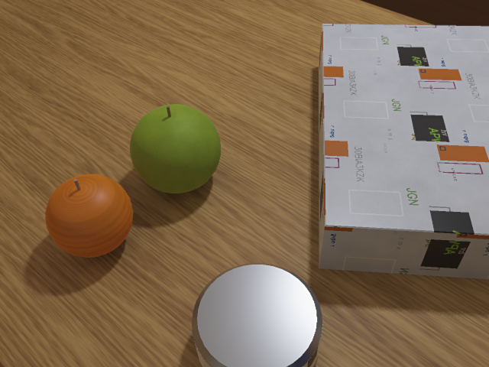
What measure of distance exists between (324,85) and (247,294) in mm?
217

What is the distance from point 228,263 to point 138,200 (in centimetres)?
10.6

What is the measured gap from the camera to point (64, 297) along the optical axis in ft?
1.22

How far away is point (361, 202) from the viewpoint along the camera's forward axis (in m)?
0.35

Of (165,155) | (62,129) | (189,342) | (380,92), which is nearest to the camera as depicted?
(189,342)

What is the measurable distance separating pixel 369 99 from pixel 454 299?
7.14 inches

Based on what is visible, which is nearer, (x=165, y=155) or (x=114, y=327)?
(x=114, y=327)

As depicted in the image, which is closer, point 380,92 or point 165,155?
point 165,155

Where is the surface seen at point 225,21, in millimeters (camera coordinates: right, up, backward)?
(-25, 213, -645)

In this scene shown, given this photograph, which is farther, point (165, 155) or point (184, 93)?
point (184, 93)

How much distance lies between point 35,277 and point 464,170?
340mm

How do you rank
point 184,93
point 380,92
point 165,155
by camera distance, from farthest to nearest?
1. point 184,93
2. point 380,92
3. point 165,155

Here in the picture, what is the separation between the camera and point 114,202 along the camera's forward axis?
36.7 cm

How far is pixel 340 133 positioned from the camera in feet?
1.33

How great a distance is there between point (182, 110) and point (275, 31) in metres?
0.27

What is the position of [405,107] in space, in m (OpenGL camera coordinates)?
(0.139, 0.066, -0.424)

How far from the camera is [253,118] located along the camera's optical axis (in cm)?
50.6

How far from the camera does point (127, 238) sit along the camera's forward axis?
0.41m

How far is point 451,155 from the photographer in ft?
1.25

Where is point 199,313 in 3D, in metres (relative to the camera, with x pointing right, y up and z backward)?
(-0.029, -0.084, -0.319)

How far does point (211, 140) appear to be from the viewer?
405 millimetres

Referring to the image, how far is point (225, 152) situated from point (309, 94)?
4.89 inches

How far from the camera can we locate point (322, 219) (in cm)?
36.4
